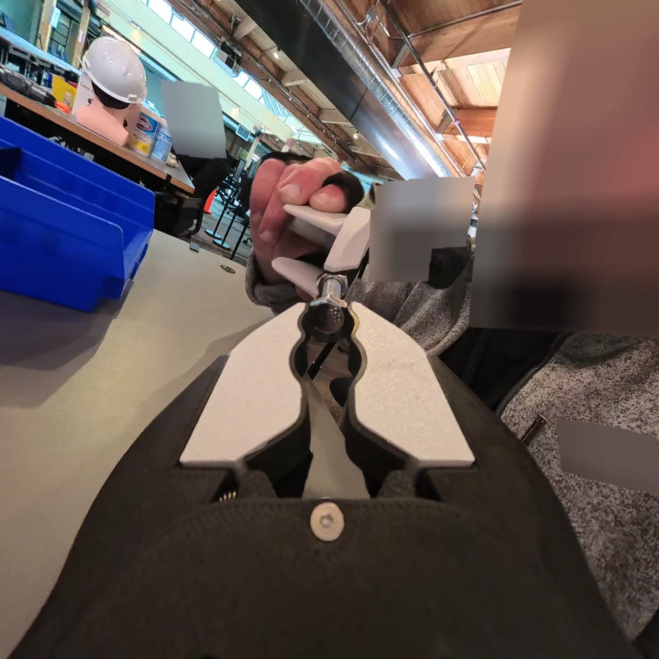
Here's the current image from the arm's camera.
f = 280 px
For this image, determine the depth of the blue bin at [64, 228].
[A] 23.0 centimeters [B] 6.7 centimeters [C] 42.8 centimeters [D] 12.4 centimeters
A
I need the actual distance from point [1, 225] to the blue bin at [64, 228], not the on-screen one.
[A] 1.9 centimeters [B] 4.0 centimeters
B
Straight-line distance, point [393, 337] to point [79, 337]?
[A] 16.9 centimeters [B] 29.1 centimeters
B
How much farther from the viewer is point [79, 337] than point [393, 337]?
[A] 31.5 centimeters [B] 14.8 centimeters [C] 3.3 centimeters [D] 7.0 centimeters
B
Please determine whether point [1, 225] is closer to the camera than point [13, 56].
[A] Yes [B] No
A
